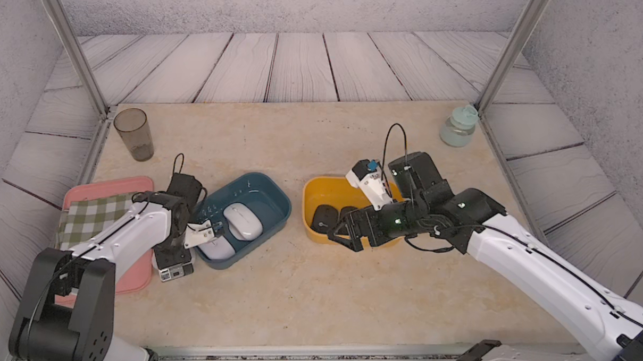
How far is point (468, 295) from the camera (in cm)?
86.6
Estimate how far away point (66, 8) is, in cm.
101.9
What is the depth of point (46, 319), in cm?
45.3
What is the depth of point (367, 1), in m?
1.02
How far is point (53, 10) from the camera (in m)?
0.99
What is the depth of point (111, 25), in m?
1.06
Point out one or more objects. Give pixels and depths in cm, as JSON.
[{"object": "black mouse", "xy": [325, 217], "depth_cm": 96.0}, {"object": "pale green glass jar", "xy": [456, 131], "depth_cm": 109.1}, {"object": "brown translucent cup", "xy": [131, 124], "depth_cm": 102.5}]
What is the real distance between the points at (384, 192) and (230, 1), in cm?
62.1
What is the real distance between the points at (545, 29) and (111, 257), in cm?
109.4
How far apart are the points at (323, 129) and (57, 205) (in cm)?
74.4
